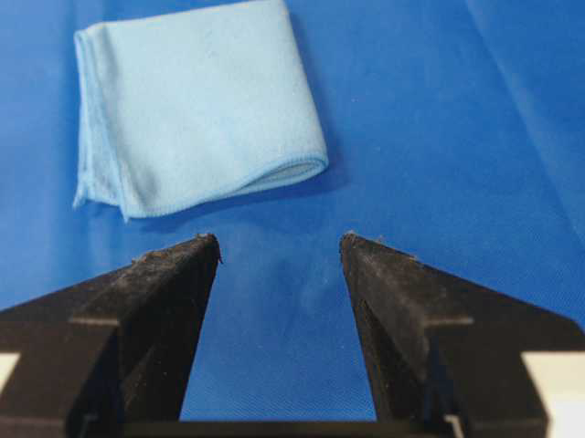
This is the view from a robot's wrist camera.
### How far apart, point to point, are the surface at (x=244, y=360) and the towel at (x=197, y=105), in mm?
roughly 165 mm

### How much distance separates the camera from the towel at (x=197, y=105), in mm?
roughly 374 mm

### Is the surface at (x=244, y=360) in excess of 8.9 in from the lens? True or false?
true

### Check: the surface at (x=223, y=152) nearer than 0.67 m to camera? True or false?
true

